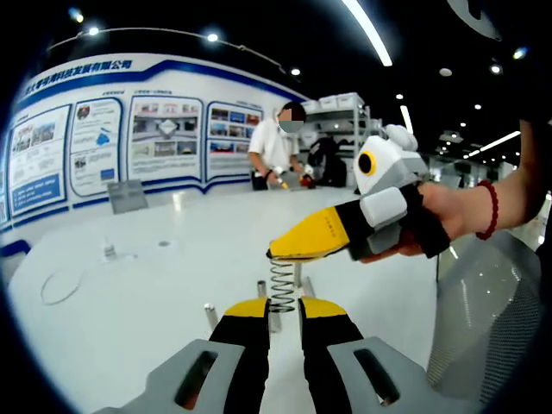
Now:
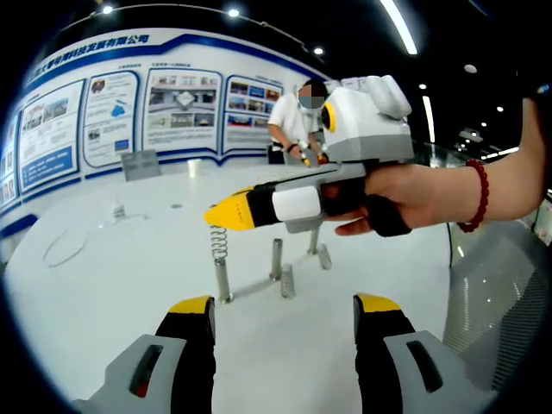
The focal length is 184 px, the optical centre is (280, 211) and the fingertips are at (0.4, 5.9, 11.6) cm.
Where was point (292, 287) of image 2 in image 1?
[278, 323]
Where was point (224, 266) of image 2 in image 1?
[214, 310]
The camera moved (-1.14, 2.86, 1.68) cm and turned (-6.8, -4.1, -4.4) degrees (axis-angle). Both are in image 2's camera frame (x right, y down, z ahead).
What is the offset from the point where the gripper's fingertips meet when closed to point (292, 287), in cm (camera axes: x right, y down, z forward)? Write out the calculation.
Match in image 1: (278, 323)
Lens distortion: too large to triangulate
Depth by eye ≈ 21.2 cm
Right of the camera ≈ 1.4 cm
Down from the camera ≈ 9.4 cm
From the fingertips = (right, down, depth) - fingertips = (1.4, 9.4, 21.2) - (0.4, 5.9, 11.6) = (1.0, 3.5, 9.6) cm
Between the fingers? no
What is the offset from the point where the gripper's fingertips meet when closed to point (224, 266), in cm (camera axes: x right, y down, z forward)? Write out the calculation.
Match in image 1: (214, 310)
Lens distortion: too large to triangulate
Depth by eye ≈ 17.0 cm
Right of the camera ≈ -5.6 cm
Down from the camera ≈ 5.5 cm
From the fingertips = (right, down, depth) - fingertips = (-5.6, 5.5, 17.0) - (0.4, 5.9, 11.6) = (-6.0, -0.4, 5.4) cm
Between the fingers? no
